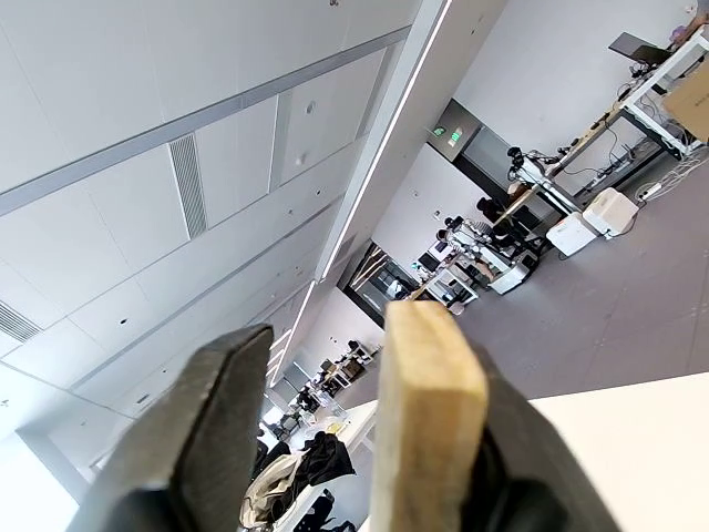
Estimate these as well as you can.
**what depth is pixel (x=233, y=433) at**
~7.4 cm

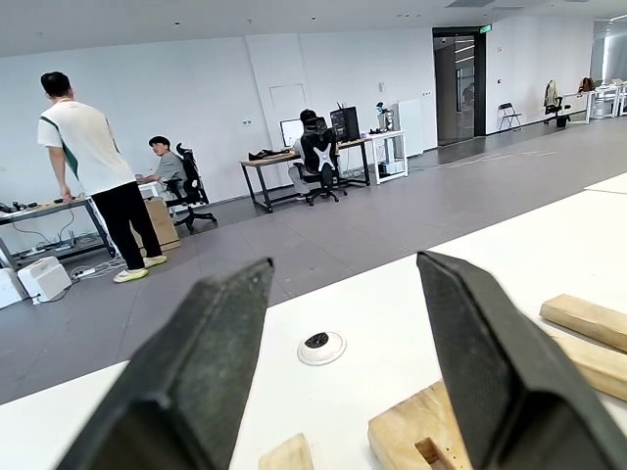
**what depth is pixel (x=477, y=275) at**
~7.1 cm

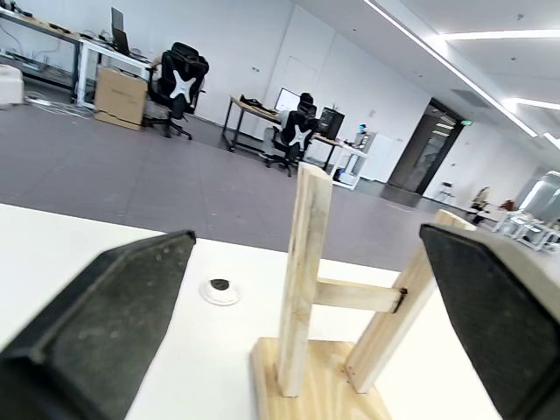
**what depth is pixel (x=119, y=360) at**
~5.8 cm

